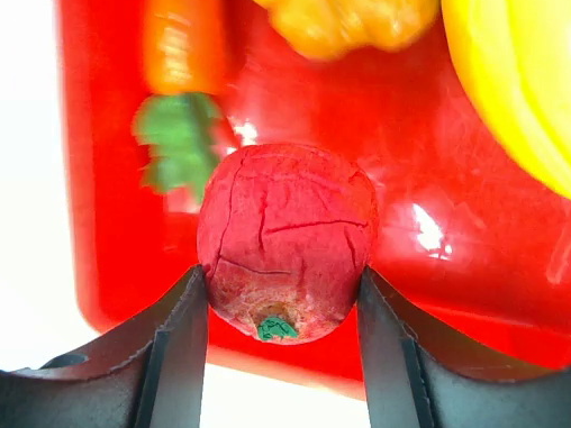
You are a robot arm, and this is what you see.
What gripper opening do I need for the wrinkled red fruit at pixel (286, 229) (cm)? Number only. 5.3
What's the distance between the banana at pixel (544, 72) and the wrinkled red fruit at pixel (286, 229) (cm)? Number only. 10.9
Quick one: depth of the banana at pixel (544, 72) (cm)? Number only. 15.2
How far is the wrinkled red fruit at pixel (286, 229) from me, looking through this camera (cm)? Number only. 12.3
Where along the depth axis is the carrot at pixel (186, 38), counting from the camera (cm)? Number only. 19.6
